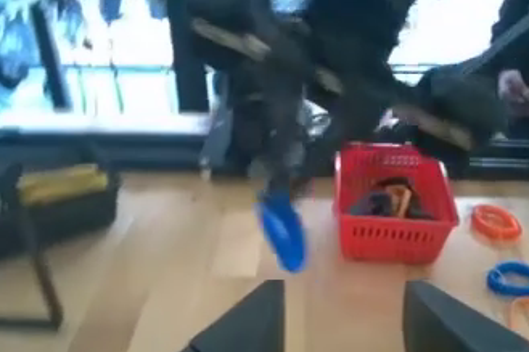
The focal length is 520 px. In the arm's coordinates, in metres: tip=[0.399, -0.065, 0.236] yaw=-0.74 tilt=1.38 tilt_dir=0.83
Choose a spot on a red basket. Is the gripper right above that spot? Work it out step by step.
Red basket: pixel (377, 238)
Spot straight below the gripper: below the picture
Gap right in the picture ≈ 0.069 m
Gap up in the picture ≈ 0.323 m
Picture right, in the arm's axes = (cos(yaw), sin(yaw)) = (cos(-0.74), sin(-0.74)) = (0.738, -0.674)
Picture up, in the arm's axes = (-sin(yaw), cos(yaw)) = (0.674, 0.738)
Move = gap right × picture right + gap up × picture up = 0.069 × (0.738, -0.674) + 0.323 × (0.674, 0.738) = (0.269, 0.192) m
Goal = tip + move = (0.399, -0.065) + (0.269, 0.192) = (0.668, 0.127) m
Length of the move = √(0.269² + 0.192²) = 0.330 m
Lined up (within 0.02 m)? 0.330 ≥ 0.02, so no
